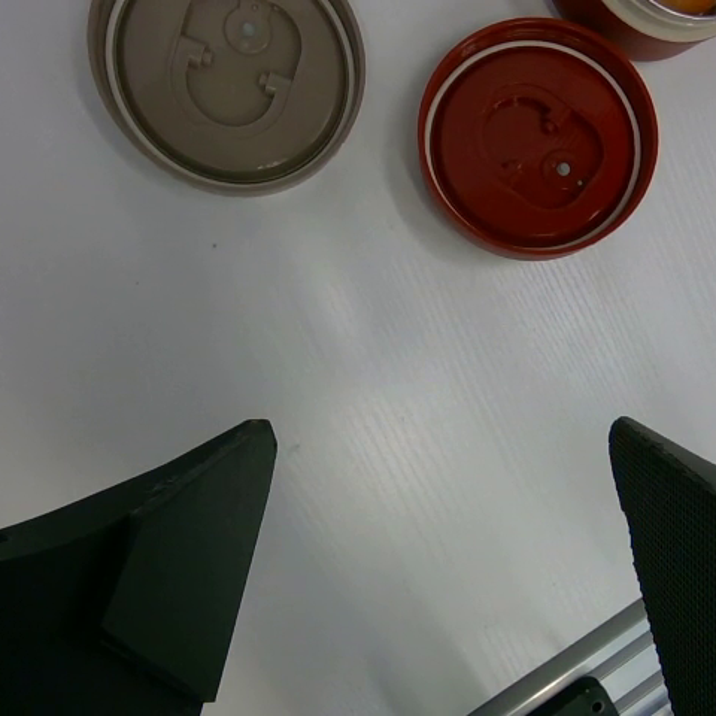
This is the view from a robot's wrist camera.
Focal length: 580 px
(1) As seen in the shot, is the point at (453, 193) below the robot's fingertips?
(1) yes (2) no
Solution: (2) no
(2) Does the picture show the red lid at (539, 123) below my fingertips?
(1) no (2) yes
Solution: (1) no
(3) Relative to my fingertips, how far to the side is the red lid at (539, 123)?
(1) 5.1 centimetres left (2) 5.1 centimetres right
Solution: (2) 5.1 centimetres right
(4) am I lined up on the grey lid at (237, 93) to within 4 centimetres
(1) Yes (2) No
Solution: (2) No
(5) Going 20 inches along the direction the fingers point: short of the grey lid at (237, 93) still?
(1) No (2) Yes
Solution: (1) No
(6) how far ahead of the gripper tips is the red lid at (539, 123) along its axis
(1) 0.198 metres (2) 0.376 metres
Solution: (1) 0.198 metres
